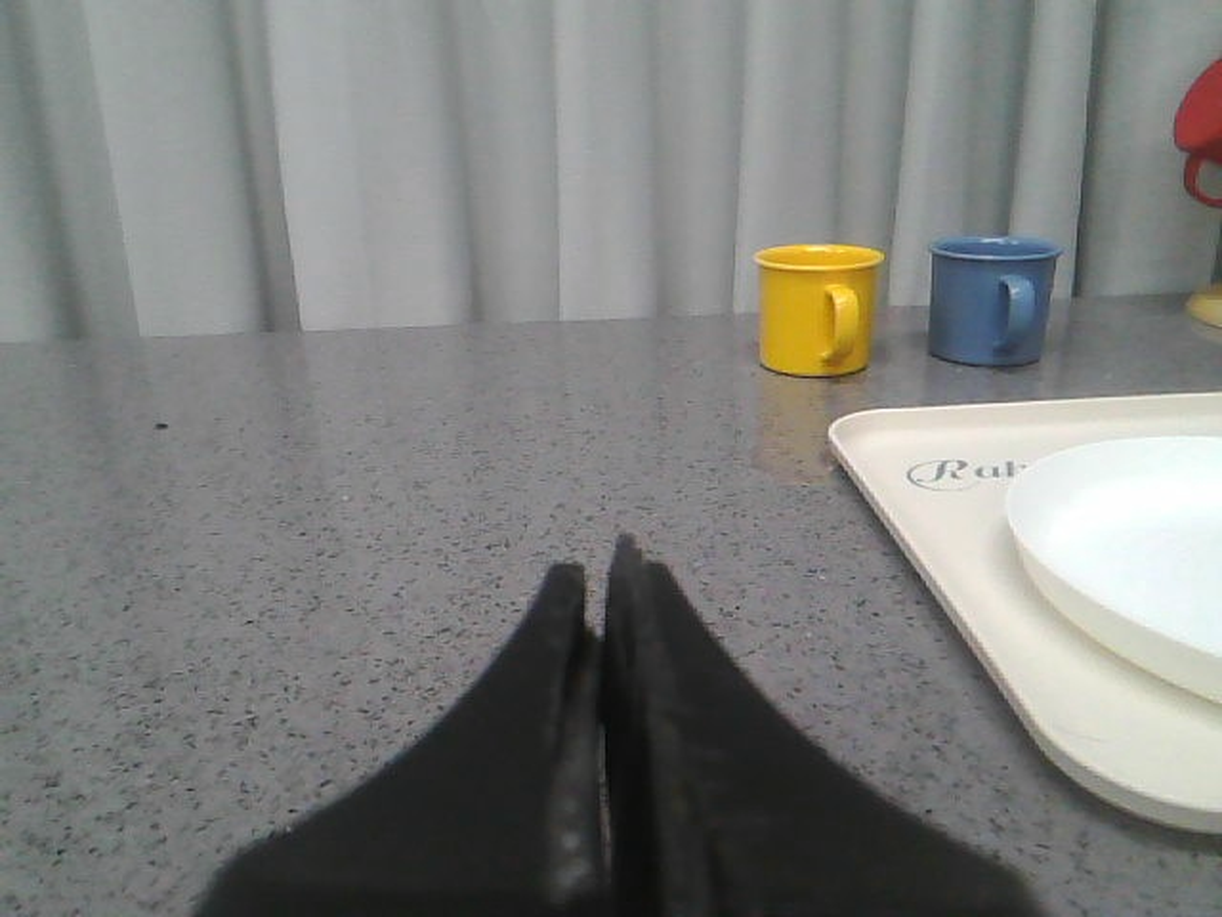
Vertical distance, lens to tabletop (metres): 0.165
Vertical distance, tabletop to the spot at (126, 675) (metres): 0.000
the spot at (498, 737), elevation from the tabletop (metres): 0.115
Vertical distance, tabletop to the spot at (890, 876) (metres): 0.119
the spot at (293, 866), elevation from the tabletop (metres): 0.122
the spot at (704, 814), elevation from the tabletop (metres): 0.117
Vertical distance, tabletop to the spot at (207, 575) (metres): 0.000
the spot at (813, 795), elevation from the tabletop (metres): 0.116
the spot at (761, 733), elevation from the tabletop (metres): 0.114
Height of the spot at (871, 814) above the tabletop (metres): 0.117
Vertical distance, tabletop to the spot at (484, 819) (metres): 0.119
